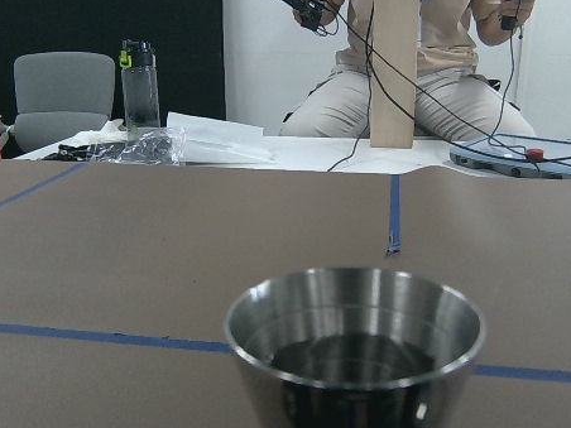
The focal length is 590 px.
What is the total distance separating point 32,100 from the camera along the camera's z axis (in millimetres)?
2430

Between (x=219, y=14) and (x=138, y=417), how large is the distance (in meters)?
2.316

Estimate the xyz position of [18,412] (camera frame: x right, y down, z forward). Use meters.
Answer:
(-0.133, 0.099, 0.300)

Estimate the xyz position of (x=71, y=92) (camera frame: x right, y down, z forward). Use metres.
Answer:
(-0.876, -0.497, 2.418)

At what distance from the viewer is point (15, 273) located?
0.454 metres

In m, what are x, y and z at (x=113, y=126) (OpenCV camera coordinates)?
(-0.414, -0.210, 1.418)

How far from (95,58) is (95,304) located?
7.156 feet

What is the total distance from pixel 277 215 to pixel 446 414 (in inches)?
15.12

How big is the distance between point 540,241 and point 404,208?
134mm

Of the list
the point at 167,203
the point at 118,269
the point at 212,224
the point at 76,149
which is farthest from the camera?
the point at 76,149

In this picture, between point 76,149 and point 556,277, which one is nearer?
point 556,277

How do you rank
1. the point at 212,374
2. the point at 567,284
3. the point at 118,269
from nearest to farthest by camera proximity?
1. the point at 212,374
2. the point at 567,284
3. the point at 118,269

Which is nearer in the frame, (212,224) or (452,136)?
(212,224)

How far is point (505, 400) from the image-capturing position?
298mm

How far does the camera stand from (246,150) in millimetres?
1181

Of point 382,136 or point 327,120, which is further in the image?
point 327,120

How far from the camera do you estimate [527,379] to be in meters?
0.315

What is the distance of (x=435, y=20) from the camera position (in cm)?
161.0

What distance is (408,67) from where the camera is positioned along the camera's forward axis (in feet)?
4.053

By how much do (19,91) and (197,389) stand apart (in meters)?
2.423

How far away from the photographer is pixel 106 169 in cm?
74.4

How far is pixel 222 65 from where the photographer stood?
247.4 cm

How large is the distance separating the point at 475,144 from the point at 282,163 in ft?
1.298
